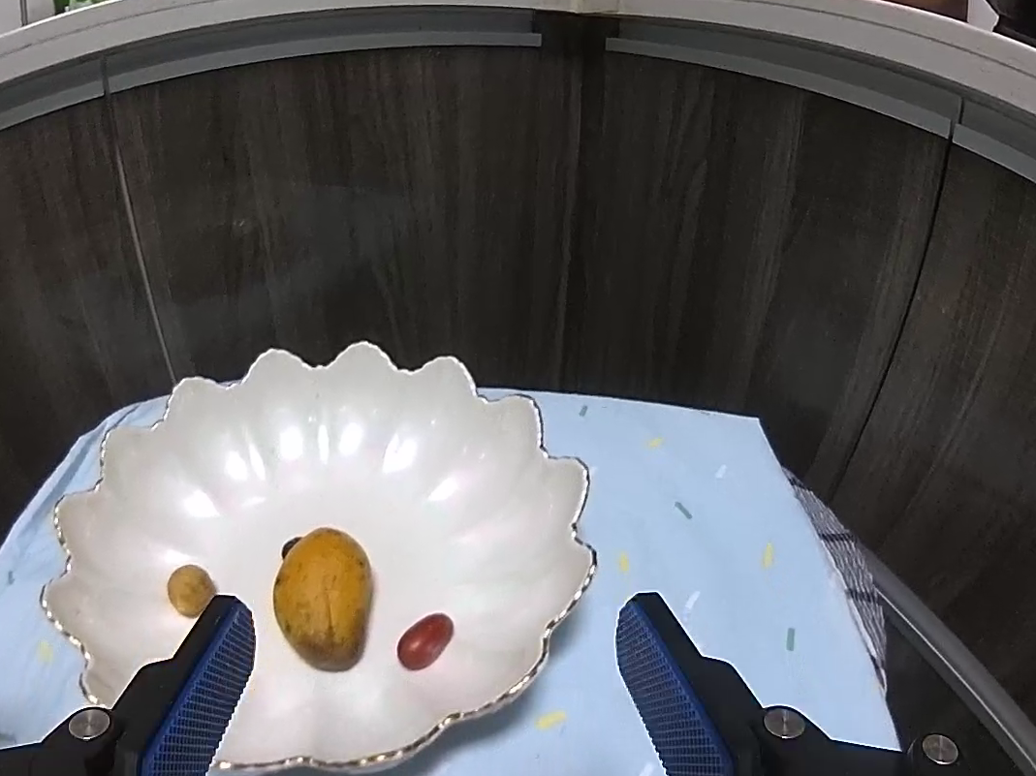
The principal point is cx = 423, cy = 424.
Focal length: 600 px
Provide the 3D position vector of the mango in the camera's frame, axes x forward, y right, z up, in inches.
[10.9, -2.1, -3.0]
